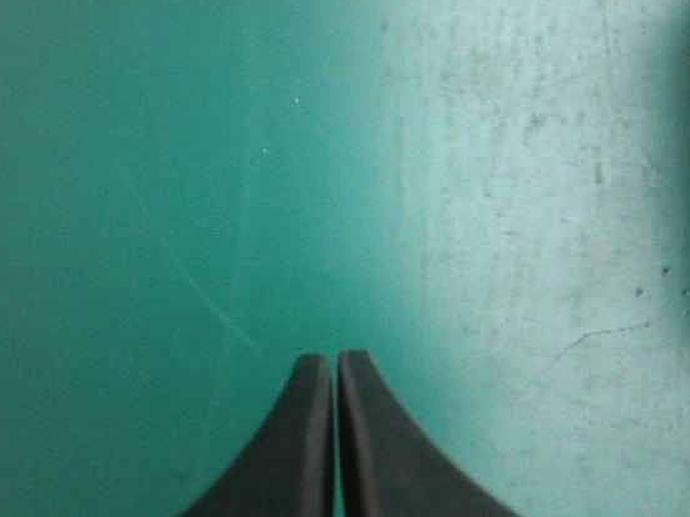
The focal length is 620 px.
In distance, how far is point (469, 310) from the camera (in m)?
0.255

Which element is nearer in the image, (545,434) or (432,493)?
(432,493)

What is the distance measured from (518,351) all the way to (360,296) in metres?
0.066

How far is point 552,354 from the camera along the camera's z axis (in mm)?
251

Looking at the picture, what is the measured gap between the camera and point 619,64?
260 millimetres

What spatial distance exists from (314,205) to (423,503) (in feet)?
0.664

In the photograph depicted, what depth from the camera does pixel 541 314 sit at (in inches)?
9.95

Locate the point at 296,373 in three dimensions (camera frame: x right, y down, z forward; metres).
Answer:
(-0.008, 0.020, 0.107)

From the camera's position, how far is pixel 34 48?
28.4 centimetres

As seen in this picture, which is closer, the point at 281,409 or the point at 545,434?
the point at 281,409

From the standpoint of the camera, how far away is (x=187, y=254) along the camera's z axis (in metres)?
0.268

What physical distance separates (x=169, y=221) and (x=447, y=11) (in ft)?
0.498

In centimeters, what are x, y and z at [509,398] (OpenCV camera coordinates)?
(6.5, 5.5, 25.0)

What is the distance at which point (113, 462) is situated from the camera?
10.33 inches

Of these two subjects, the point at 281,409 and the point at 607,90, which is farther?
the point at 607,90

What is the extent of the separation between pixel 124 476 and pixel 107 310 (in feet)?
0.228

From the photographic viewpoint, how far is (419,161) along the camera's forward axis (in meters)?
0.263

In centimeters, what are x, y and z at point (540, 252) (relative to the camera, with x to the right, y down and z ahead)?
(7.9, -0.2, 25.5)

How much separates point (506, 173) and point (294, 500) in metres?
0.211

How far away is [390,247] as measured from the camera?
0.260 meters

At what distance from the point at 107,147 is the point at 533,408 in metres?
0.213
